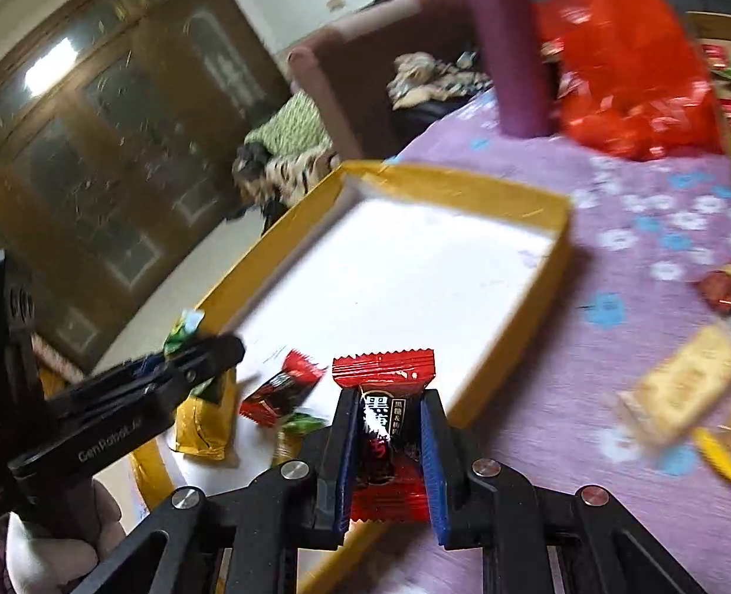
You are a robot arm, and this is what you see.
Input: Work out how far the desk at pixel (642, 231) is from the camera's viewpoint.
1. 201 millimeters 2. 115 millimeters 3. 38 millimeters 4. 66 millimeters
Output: 1
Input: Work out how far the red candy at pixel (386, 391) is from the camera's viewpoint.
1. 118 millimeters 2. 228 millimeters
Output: 1
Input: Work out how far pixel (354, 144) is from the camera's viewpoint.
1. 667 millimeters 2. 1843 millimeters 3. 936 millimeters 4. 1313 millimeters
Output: 4
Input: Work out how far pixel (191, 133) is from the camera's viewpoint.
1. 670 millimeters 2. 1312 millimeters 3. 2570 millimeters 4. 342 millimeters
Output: 3
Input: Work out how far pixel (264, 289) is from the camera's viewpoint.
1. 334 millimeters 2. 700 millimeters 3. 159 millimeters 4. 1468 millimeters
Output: 1
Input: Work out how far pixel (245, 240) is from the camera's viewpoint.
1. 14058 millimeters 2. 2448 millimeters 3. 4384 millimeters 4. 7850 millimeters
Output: 2
